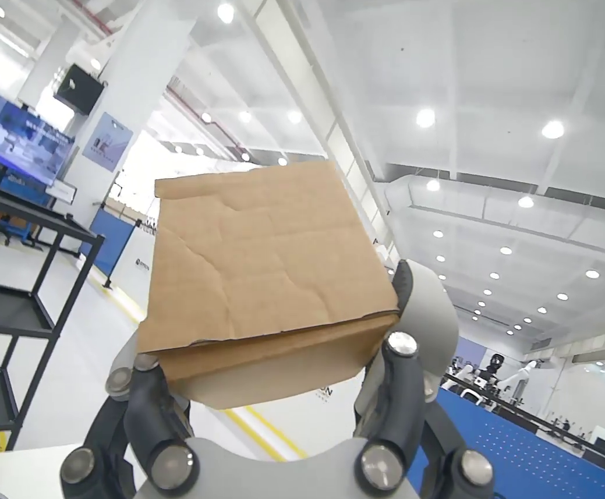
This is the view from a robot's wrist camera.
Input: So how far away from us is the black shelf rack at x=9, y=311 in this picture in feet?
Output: 2.6 feet
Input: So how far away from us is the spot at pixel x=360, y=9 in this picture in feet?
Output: 8.5 feet
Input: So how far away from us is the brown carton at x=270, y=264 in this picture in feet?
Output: 0.3 feet
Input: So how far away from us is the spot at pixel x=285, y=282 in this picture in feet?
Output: 0.3 feet
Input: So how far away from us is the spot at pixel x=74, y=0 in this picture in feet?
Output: 10.8 feet
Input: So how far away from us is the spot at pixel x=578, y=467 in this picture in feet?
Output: 4.3 feet
